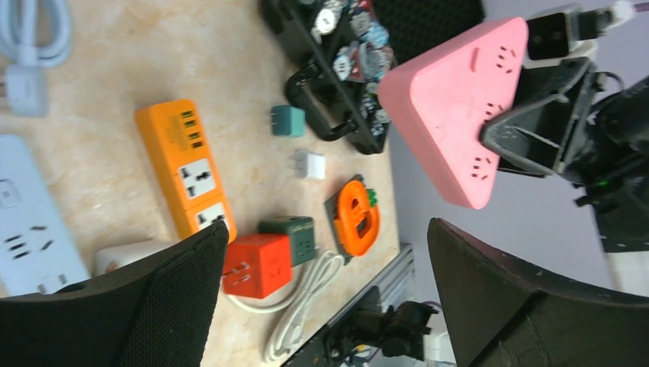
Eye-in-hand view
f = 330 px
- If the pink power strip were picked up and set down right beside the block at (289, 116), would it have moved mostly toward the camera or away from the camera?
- away from the camera
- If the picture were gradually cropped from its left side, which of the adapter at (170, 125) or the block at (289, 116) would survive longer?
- the block
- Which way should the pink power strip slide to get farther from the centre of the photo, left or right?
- right
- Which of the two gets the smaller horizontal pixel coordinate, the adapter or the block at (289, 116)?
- the adapter
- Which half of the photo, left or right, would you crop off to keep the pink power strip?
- left
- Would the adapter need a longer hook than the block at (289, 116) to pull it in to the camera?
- no
